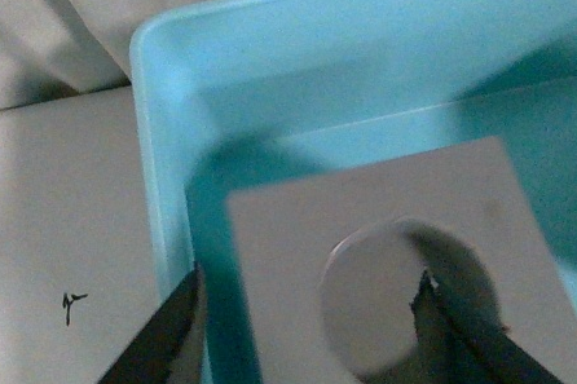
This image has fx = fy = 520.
From the look of it, the round hollow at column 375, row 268 is 15.4 cm from the camera.
From the look of it, the blue box at column 528, row 39 is 22.1 cm from the camera.
The side-to-side move that centers the gripper on the round hollow is 2.8 cm right.
Compared with the jaws, the blue box at column 528, row 39 is off to the right.
